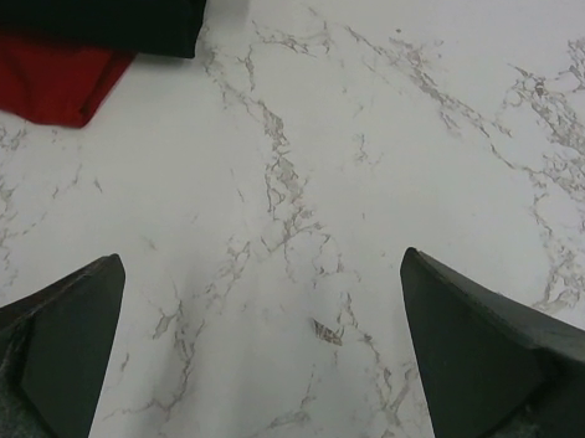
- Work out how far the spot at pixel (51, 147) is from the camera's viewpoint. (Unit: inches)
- 10.0 in, roughly.
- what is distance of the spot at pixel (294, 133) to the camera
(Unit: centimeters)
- I'd estimate 26.3 cm.
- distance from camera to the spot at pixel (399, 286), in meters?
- The depth is 0.224 m.
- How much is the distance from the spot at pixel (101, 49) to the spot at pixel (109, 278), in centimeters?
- About 17.6 cm.
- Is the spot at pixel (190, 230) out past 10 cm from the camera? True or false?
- True.
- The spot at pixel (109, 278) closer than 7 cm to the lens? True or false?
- False.
